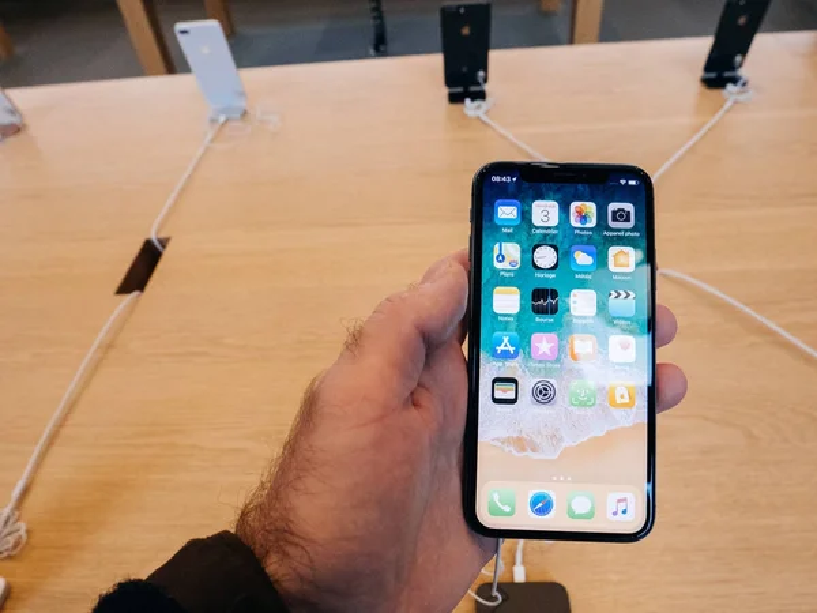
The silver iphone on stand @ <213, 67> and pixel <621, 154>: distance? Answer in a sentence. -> The Euclidean distance from the silver iphone on stand @ <213, 67> to pixel <621, 154> measures 23.4in.
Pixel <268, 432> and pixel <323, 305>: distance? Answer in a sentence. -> The Euclidean distance from pixel <268, 432> to pixel <323, 305> measures 6.6in.
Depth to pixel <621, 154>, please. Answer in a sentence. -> Pixel <621, 154> lies at roughly 37.4in from the camera.
